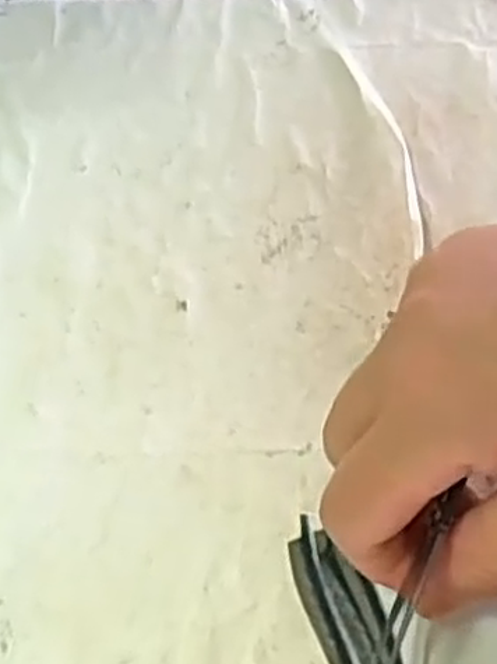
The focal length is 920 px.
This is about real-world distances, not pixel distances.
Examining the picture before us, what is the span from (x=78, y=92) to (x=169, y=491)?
181mm

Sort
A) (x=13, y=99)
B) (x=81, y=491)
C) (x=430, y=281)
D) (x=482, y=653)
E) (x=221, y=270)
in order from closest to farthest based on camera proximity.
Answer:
(x=430, y=281)
(x=482, y=653)
(x=81, y=491)
(x=221, y=270)
(x=13, y=99)

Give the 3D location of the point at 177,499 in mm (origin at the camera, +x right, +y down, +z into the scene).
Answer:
(-22, 53, 311)

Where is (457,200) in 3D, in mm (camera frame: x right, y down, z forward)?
(83, -52, 359)

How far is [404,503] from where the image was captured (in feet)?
0.769

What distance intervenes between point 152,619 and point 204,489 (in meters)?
0.042

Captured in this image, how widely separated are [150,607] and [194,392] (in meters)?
0.070

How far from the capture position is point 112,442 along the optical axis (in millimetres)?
320

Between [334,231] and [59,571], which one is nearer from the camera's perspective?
[59,571]

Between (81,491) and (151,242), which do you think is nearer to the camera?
(81,491)

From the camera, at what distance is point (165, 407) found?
0.325m

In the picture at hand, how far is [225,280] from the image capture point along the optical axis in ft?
1.140

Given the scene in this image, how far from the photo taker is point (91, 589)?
0.299m

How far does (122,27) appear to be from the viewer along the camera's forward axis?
1.363 ft

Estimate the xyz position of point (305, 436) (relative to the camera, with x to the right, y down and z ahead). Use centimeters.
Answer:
(1.9, 3.5, 31.7)

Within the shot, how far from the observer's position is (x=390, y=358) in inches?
9.33

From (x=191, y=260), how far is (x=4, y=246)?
0.072 meters

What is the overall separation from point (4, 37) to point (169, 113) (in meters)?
0.091

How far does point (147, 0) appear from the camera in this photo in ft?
1.381

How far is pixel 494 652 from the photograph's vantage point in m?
0.279

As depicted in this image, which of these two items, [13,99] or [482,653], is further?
[13,99]

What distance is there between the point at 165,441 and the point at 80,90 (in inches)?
6.50

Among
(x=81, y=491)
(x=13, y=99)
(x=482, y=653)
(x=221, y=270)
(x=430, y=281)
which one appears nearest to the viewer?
(x=430, y=281)
